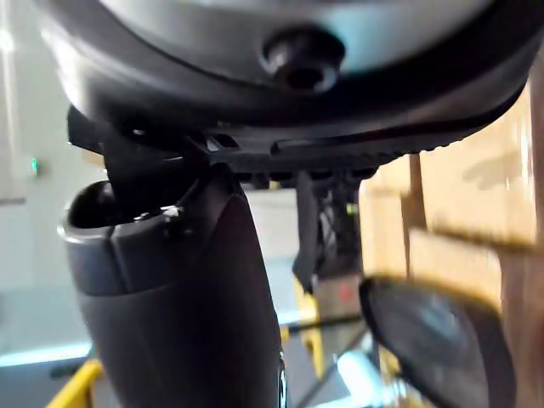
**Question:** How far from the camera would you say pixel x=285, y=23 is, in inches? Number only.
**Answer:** 1.8

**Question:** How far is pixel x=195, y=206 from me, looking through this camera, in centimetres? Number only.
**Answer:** 5.9

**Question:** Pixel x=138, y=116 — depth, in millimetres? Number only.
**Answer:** 58

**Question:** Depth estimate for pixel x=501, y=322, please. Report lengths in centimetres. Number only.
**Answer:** 26.7

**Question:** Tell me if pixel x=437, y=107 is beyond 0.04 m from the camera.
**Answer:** Yes

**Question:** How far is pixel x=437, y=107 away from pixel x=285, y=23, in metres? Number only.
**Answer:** 0.040

